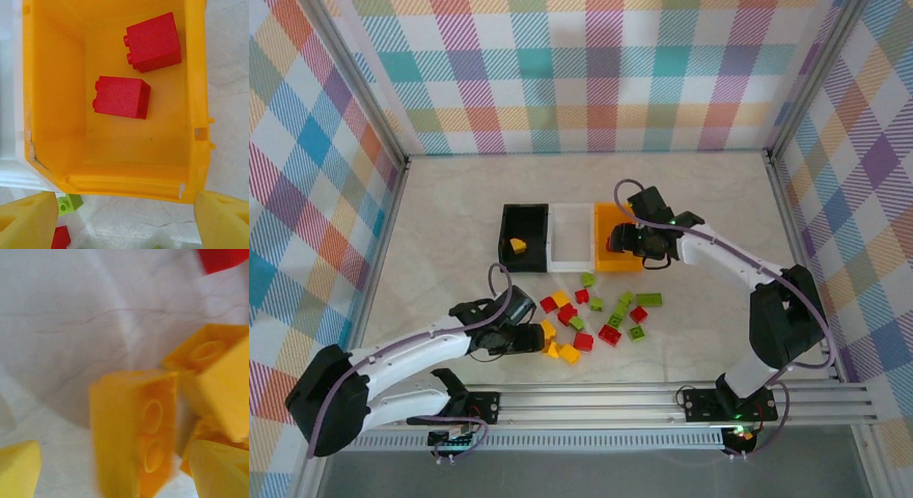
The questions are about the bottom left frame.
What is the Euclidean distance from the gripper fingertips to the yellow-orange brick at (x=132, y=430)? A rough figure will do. 1 in
